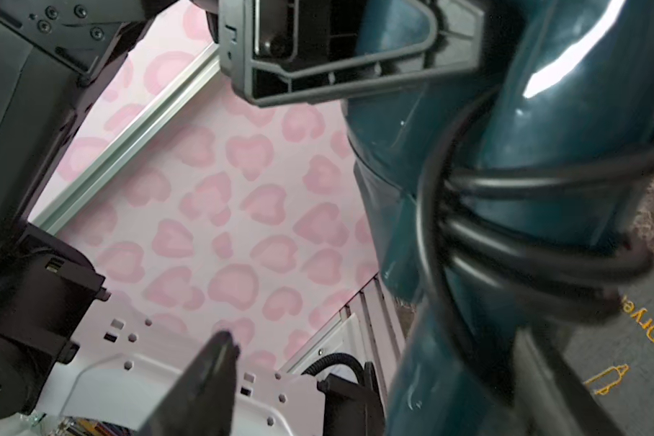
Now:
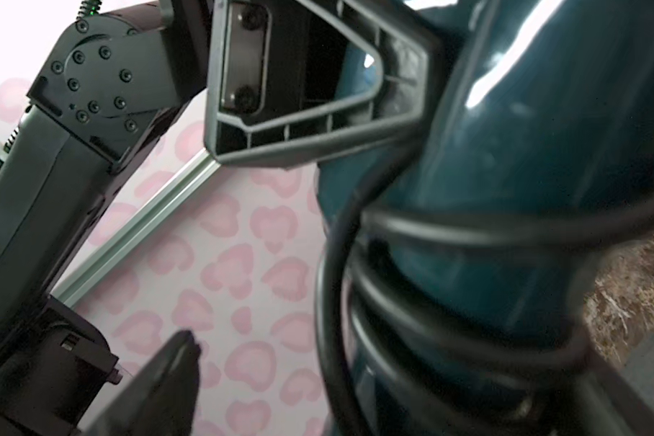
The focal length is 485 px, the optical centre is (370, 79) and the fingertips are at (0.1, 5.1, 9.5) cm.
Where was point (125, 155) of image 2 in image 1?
[94, 65]
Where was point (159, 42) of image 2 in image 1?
out of view
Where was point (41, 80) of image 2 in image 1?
out of view
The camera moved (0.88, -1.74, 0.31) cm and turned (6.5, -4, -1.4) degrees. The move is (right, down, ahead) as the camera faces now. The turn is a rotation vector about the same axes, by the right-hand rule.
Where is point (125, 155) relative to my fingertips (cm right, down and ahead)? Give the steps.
In image 1: (94, 65)
Lens distortion: small, but non-square pixels can throw off triangulation
Depth ≈ 26.1 cm
Right of the camera ≈ -13.2 cm
Down from the camera ≈ 3.8 cm
From the fingertips = (right, down, depth) - fingertips = (-13.2, 3.8, 26.1) - (0.1, 5.1, 9.5) = (-13.3, -1.3, 16.6) cm
Between the fingers? no
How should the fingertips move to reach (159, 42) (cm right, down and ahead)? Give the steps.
In image 1: out of view, so can't triangulate
Depth ≈ 24.0 cm
Right of the camera = (x - centre x) · depth / focal length = (159 - 370) · 24.0 / 485 = -10.4 cm
Down from the camera = (y - centre y) · depth / focal length = (42 - 79) · 24.0 / 485 = -1.8 cm
From the fingertips = (right, down, depth) - fingertips = (-10.4, -1.8, 24.0) - (0.1, 5.1, 9.5) = (-10.5, -6.9, 14.5) cm
Between the fingers? no
